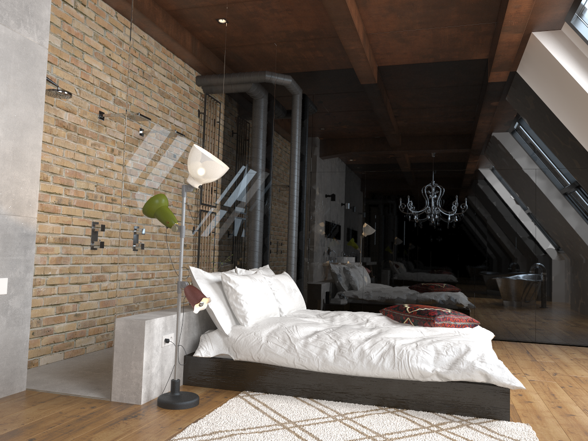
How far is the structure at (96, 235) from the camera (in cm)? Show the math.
Opposite edges: (97, 221), (96, 249)
Real span ≈ 24.9 cm
Span in pixels = √((97 - 96)² + (249 - 221)²) = 28 px
Focal length ≈ 510 px
Distance = focal length × real span / span in pixels = 510 × 24.9 / 28 = 453.5 cm
